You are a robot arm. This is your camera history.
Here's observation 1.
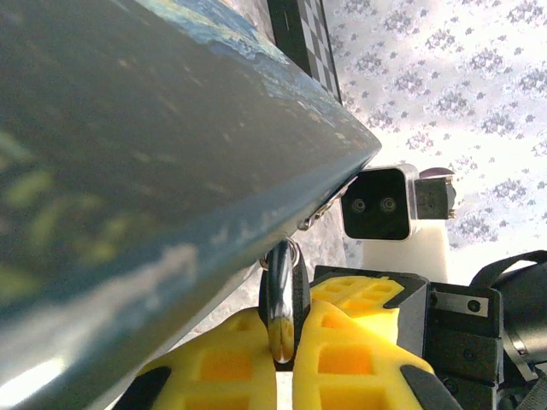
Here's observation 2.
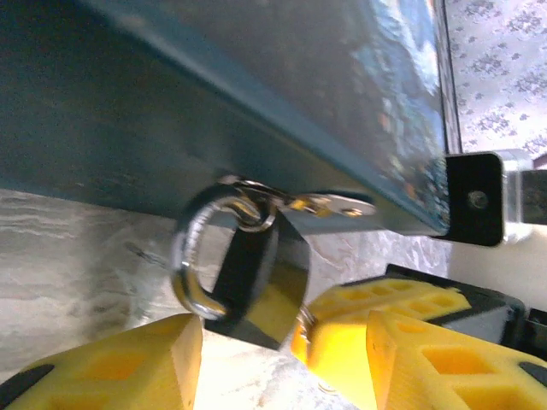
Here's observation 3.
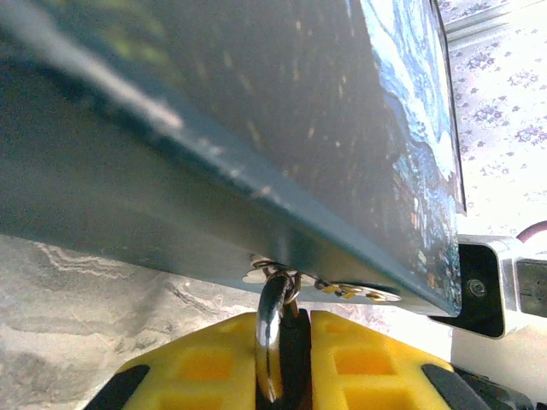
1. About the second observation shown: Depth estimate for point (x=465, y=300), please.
12.3 cm
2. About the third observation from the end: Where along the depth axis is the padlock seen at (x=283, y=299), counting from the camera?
6.7 cm
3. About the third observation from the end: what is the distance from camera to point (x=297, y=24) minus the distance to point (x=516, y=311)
23.1 cm
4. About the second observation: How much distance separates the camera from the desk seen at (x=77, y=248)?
8.7 cm
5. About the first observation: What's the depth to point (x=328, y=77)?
53.3 cm
